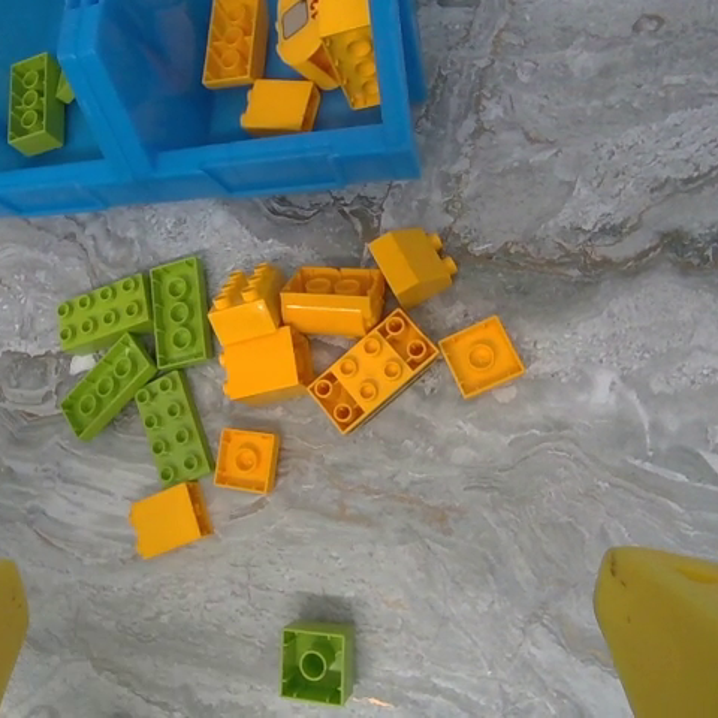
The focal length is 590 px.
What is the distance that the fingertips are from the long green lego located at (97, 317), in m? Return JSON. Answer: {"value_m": 0.298}
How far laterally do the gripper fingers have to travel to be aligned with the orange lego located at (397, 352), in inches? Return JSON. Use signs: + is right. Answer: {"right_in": 1.9}
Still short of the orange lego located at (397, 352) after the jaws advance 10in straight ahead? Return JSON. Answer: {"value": false}
